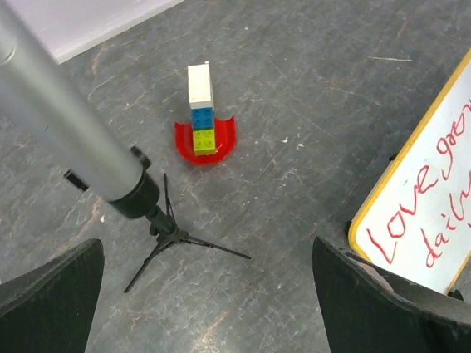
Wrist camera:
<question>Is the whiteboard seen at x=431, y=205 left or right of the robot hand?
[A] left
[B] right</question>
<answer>[B] right</answer>
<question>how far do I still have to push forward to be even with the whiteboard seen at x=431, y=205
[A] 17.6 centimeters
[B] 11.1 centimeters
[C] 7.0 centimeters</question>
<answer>[A] 17.6 centimeters</answer>
